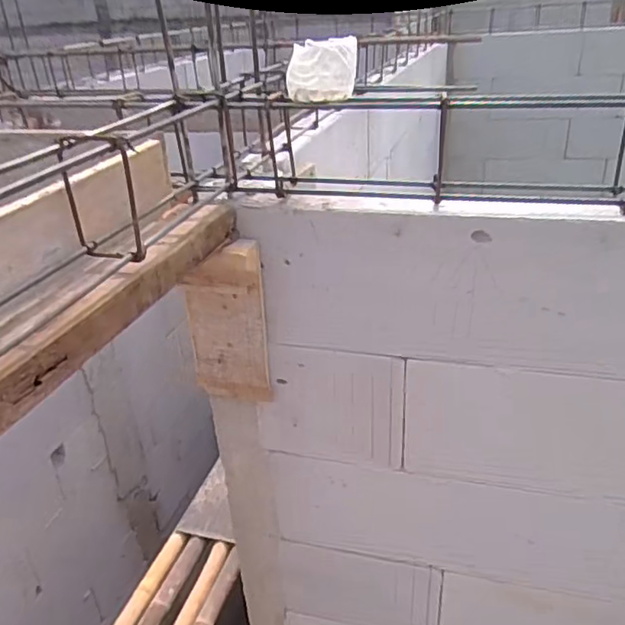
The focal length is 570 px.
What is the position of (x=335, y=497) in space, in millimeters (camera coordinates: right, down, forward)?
(38, 302, 936)

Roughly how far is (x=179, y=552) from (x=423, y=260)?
150.7 cm

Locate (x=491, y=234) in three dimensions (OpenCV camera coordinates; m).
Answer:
(0.206, -0.090, 0.659)

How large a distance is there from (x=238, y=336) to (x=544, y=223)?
42.0 centimetres

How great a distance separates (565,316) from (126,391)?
5.975 ft

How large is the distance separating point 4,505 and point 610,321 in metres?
1.72

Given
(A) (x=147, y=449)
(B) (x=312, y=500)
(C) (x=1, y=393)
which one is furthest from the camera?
(A) (x=147, y=449)

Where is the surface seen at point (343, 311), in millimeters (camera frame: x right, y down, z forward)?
(41, -2, 760)

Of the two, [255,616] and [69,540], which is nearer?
[255,616]

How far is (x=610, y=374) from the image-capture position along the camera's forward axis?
68.5cm

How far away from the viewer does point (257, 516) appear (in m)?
1.00

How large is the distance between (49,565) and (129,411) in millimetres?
575

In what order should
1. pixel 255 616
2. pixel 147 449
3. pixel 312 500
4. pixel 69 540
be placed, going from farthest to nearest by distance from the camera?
1. pixel 147 449
2. pixel 69 540
3. pixel 255 616
4. pixel 312 500

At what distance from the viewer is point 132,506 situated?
7.677ft

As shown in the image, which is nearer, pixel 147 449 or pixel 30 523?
pixel 30 523

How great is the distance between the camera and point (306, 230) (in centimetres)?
71.4

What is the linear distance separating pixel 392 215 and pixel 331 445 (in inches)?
14.78

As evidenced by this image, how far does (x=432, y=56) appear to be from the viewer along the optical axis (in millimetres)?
2520

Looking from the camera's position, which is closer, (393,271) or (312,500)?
(393,271)

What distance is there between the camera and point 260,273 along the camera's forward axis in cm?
74.5

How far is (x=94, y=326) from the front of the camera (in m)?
0.49

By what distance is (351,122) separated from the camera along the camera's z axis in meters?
1.25

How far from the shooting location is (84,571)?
2088 millimetres
